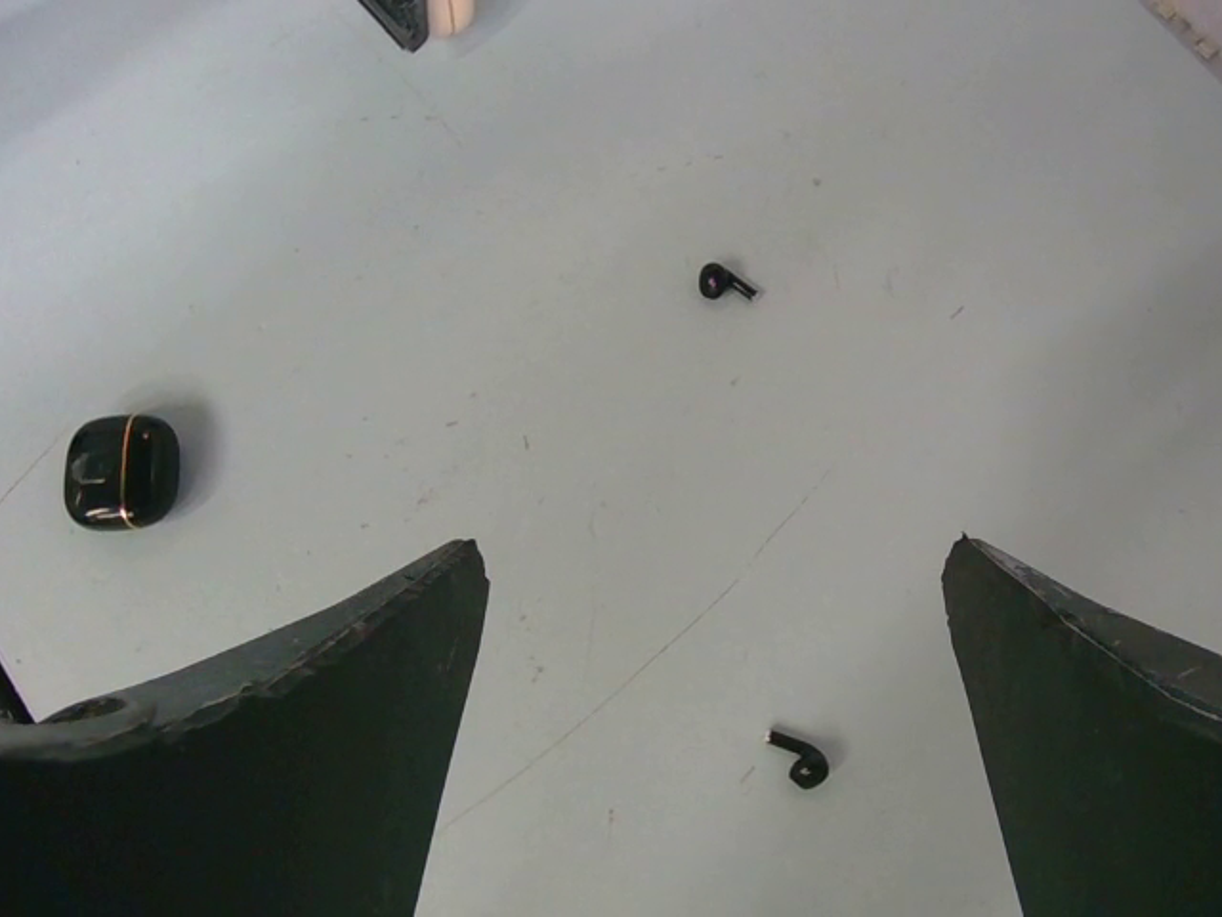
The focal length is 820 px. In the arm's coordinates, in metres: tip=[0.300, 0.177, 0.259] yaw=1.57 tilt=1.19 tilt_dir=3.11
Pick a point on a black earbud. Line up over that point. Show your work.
Black earbud: pixel (808, 772)
Spot straight below the gripper: (672, 655)
Gap right in the image ≈ 0.062 m
Gap up in the image ≈ -0.051 m
Image right, in the arm's axes = (cos(yaw), sin(yaw)) = (cos(1.57), sin(1.57)) = (0.001, 1.000)
Image up, in the arm's axes = (-sin(yaw), cos(yaw)) = (-1.000, 0.001)
Move = gap right × image right + gap up × image up = 0.062 × (0.001, 1.000) + (-0.051) × (-1.000, 0.001) = (0.051, 0.062) m
New position = tip + move = (0.300, 0.177) + (0.051, 0.062) = (0.351, 0.239) m
Length of the move = √(0.051² + 0.062²) = 0.080 m
Lined up to begin with (within 0.02 m)? 0.080 ≥ 0.02, so no
